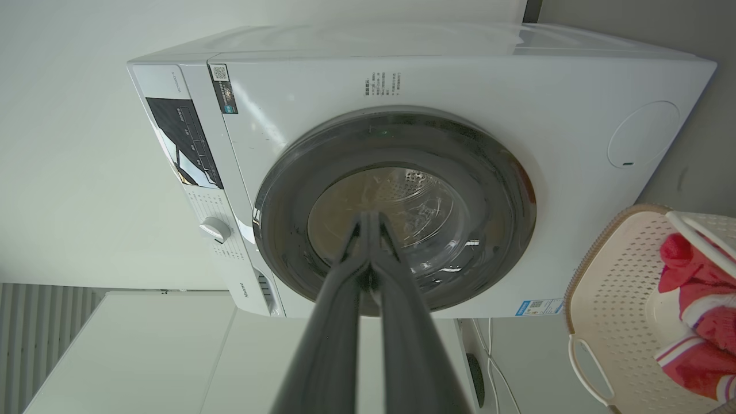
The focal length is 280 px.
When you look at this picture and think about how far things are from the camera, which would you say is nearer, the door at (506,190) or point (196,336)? The door at (506,190)
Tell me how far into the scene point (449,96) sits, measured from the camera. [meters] 0.388m
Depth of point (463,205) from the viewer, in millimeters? 507mm
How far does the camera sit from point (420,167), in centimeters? 44.1cm
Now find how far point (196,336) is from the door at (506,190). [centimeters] 154.4cm
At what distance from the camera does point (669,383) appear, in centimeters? 41.5cm
